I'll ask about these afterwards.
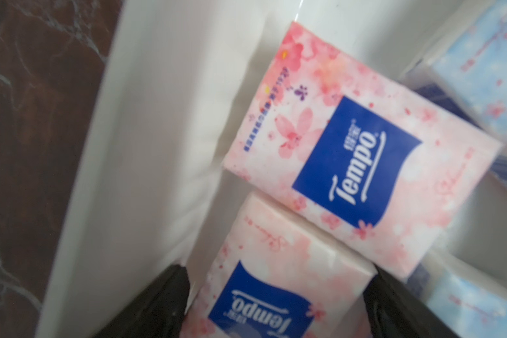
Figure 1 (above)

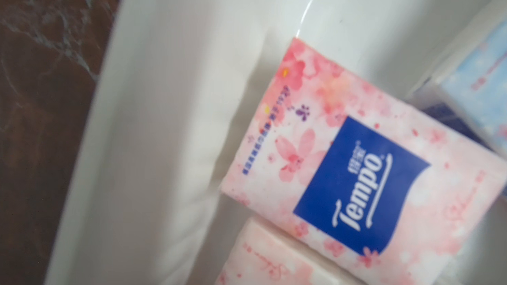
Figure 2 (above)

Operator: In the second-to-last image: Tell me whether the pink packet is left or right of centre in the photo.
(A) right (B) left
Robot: (A)
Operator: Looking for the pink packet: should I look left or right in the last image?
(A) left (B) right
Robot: (B)
